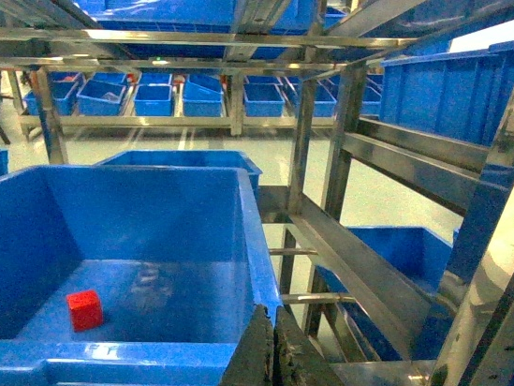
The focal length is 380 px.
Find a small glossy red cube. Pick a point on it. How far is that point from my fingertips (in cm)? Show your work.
Where the fingertips would meet: pixel (270, 318), depth ≈ 10.1 cm
Small glossy red cube: pixel (84, 304), depth ≈ 46.2 cm
Forward = object depth − fingertip depth = 46.2 − 10.1 = 36.1 cm
Right of the fingertips ≈ -19.8 cm
Down from the fingertips ≈ 6.4 cm
Total distance = √(forward² + right² + down²) = √(36.1² + (-19.8)² + 6.4²) = 41.7 cm
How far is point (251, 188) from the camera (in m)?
0.498
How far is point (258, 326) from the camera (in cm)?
8.6
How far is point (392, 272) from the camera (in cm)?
55.1
